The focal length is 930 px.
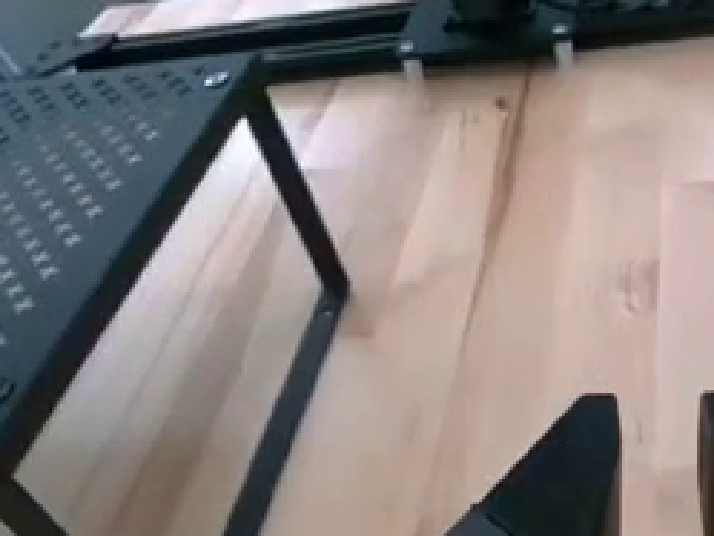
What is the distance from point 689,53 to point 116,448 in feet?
1.378

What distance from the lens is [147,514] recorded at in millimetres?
431

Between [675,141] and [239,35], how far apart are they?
1.271ft

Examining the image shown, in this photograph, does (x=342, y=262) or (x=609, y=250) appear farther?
(x=342, y=262)

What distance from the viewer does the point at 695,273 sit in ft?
1.422

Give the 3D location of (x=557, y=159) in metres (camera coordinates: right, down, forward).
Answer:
(0.119, -0.065, 0.542)

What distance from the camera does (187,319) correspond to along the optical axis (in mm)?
532

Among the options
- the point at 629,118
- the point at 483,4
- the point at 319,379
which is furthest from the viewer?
the point at 483,4

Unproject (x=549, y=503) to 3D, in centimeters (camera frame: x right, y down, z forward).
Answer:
(1.5, 1.9, 7.4)

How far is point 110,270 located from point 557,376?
19.4cm

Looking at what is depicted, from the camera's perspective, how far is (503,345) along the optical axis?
44.0 cm

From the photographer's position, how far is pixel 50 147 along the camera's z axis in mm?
408

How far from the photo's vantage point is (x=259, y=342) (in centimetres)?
49.7

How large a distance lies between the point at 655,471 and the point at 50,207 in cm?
24.8

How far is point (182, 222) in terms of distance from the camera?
0.609 meters

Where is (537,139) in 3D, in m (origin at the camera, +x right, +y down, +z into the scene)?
(0.111, -0.080, 0.565)

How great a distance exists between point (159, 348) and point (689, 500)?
29.3 centimetres

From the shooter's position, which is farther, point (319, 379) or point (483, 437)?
point (319, 379)

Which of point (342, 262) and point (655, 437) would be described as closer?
point (655, 437)

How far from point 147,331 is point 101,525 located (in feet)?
0.417

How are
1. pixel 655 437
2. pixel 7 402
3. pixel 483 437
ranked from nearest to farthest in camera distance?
pixel 7 402 → pixel 655 437 → pixel 483 437

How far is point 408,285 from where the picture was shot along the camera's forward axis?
0.497 meters

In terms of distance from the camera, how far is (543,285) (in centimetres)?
46.3
